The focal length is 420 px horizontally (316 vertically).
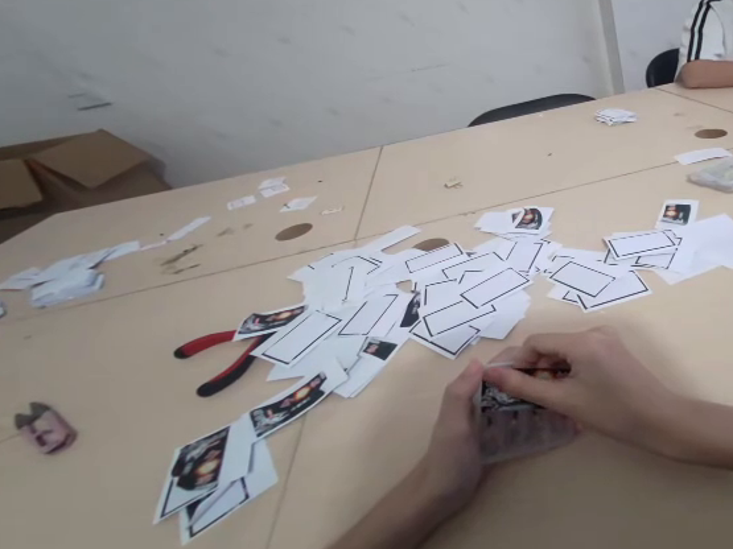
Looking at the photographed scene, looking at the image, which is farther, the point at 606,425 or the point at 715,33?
the point at 715,33

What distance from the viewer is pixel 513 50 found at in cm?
165.2

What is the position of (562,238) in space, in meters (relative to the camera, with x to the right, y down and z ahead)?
(0.209, -0.045, 0.447)

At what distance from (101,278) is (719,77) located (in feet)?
3.979

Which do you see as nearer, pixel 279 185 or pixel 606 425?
pixel 606 425

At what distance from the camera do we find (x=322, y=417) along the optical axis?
0.410m

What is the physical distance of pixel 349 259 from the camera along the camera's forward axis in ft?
1.953

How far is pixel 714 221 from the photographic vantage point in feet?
1.166

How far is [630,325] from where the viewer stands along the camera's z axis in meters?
0.319

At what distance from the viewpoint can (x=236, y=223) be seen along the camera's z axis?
87.8 cm

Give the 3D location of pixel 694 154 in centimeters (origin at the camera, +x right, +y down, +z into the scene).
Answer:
(46.3, -22.2, 47.6)

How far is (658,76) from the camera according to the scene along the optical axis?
3.283 ft

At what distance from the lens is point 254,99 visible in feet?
7.025

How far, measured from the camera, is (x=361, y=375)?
42.0 centimetres

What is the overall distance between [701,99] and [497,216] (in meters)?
0.623

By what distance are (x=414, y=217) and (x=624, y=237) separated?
326 millimetres

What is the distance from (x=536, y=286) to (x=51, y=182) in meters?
2.096

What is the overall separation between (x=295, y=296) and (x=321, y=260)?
8.7cm

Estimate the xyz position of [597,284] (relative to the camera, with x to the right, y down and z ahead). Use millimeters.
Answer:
(205, 23, 366)

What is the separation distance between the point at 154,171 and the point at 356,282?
2073mm
